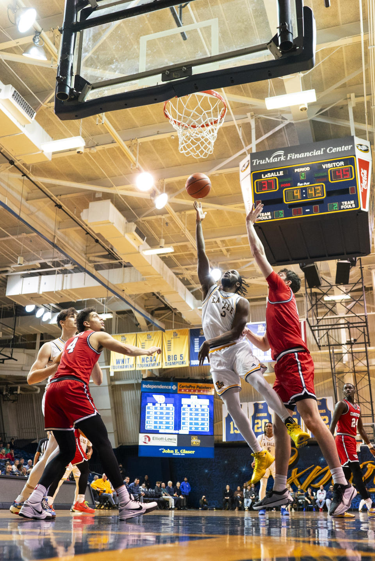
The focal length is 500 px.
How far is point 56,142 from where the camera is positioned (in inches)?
373

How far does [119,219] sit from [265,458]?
30.9ft

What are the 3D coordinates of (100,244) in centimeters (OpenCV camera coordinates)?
(-276, -115, 1581)

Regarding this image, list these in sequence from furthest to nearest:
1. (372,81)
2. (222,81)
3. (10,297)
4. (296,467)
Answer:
(296,467) > (10,297) > (372,81) > (222,81)

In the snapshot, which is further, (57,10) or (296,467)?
(296,467)

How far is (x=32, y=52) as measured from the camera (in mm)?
8266

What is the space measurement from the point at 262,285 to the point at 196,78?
16537mm

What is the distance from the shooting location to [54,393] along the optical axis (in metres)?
3.64

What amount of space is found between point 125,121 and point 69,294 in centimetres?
684

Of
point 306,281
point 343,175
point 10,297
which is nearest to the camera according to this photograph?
point 343,175

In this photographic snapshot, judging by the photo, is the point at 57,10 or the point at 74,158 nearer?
the point at 57,10

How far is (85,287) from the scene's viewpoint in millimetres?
15703

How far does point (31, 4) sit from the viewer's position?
28.1ft

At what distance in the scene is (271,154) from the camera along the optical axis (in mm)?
8281

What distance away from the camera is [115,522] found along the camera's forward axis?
339cm

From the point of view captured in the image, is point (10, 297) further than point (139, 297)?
No

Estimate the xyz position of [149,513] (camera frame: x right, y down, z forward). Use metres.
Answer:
(-0.49, 3.02, 6.45)

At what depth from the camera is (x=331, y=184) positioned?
769 centimetres

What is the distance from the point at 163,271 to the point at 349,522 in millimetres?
11750

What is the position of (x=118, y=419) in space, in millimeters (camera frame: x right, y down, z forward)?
(-3313, 6644, 23812)

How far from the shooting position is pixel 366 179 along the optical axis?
25.2ft

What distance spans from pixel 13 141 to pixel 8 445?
17130mm

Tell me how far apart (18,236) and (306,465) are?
14226mm
